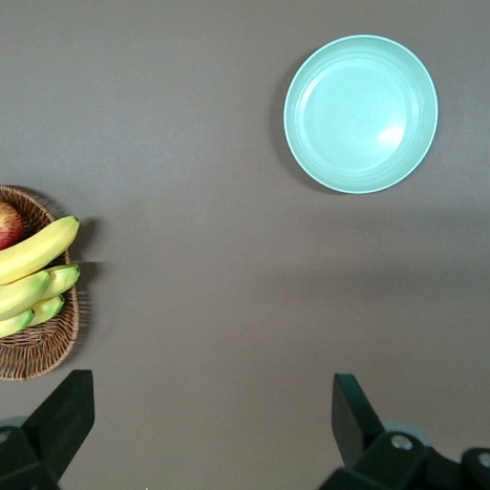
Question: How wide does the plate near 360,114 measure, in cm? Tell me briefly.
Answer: The physical width of the plate near 360,114 comes out to 19.8 centimeters.

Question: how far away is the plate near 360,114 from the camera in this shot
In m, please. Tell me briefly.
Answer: In camera coordinates, the plate near 360,114 has a depth of 0.540 meters.

